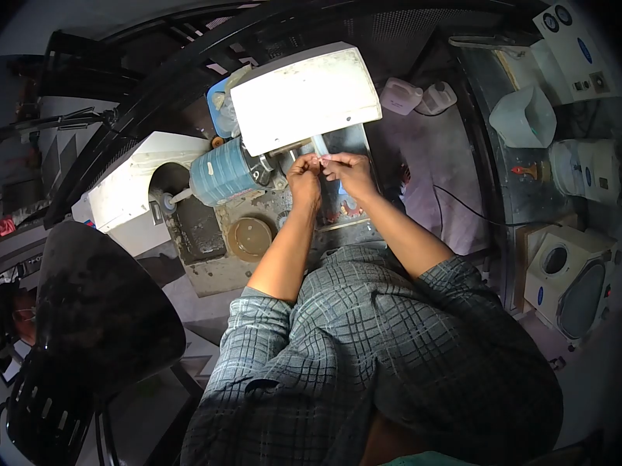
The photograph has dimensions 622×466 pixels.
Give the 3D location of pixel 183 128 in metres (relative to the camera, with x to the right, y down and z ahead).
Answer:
(-0.396, -0.338, 0.627)

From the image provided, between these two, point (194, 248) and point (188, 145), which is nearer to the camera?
point (188, 145)

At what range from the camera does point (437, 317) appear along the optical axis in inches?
10.07

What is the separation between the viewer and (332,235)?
65.7cm

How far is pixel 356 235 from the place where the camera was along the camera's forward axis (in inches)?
25.52

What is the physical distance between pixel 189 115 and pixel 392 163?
1.025m

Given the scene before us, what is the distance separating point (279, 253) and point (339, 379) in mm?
250

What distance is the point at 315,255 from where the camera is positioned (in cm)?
67.9

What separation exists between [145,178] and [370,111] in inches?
16.29

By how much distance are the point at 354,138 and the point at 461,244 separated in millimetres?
1129

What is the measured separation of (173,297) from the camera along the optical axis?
5.483 feet

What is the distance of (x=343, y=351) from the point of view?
276 mm

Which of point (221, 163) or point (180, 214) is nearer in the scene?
point (221, 163)

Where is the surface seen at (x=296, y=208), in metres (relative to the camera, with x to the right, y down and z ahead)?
(-0.029, -0.048, 0.473)

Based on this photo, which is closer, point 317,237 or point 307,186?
point 307,186

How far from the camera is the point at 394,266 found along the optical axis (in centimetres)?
44.5

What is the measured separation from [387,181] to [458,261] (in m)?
0.947

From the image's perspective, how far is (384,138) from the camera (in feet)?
3.977

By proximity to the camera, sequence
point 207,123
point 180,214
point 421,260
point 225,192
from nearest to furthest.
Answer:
point 421,260 < point 225,192 < point 207,123 < point 180,214

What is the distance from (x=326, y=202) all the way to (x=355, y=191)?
0.564 feet

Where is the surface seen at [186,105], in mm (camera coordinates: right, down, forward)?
(-380, -408, 596)

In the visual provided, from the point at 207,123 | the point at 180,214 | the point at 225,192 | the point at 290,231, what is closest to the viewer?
the point at 290,231

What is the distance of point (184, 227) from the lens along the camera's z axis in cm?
71.0
